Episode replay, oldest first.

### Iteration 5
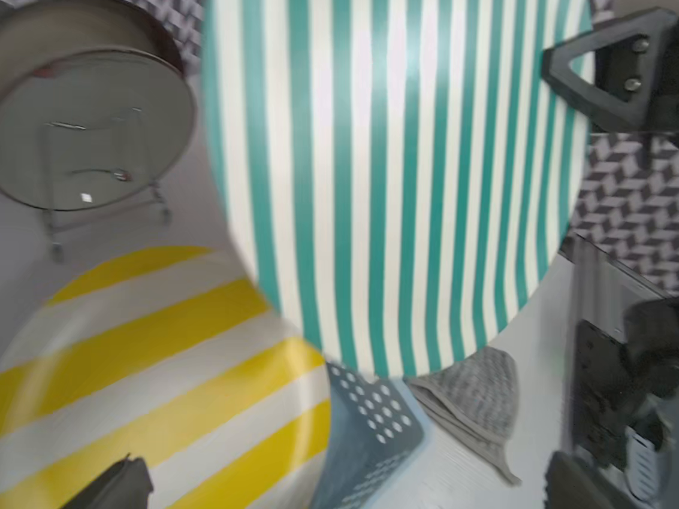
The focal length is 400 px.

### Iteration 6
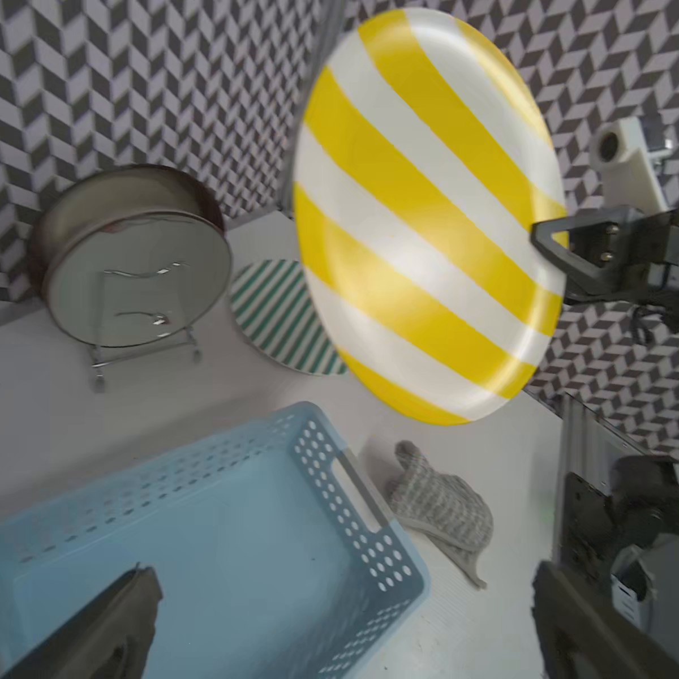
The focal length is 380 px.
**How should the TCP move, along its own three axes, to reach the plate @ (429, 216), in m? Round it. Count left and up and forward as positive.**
[-0.08, 0.05, 0.21]

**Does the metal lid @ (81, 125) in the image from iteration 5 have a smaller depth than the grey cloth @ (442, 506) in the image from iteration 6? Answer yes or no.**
yes

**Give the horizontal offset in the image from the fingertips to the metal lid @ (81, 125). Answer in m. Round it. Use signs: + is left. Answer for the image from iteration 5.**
0.21

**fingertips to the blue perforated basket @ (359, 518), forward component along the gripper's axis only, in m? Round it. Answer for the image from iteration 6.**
0.22

